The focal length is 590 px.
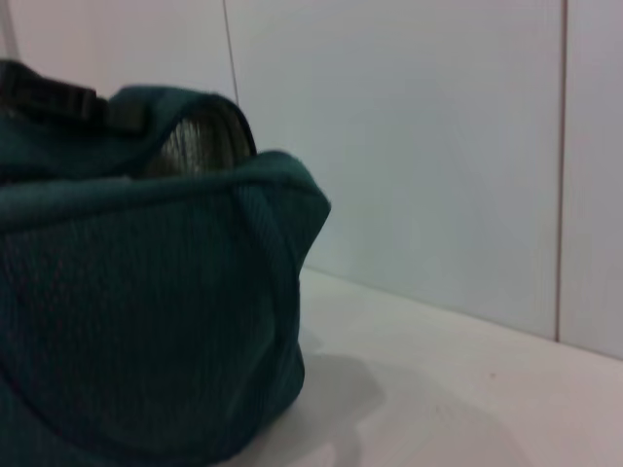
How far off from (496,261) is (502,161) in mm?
77

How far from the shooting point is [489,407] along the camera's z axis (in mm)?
389

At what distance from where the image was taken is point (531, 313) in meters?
0.438

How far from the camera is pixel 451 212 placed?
46.6cm

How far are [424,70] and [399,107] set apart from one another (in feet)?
0.124

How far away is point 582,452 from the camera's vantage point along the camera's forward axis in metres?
0.335

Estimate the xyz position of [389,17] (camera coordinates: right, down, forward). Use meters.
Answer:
(0.055, -0.169, 0.460)

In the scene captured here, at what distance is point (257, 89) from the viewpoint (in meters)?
0.603

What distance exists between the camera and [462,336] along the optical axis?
0.476 m

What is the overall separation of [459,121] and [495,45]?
0.193 feet

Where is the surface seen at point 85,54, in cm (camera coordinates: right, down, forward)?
(-34.4, -26.7, 88.0)

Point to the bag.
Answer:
[147, 322]

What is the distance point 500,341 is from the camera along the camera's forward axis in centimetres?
45.7

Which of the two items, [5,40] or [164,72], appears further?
[5,40]

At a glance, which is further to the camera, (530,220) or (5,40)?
(5,40)

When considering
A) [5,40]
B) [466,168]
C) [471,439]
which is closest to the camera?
[471,439]

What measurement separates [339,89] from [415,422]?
0.289m

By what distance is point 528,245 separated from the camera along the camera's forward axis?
42.5cm
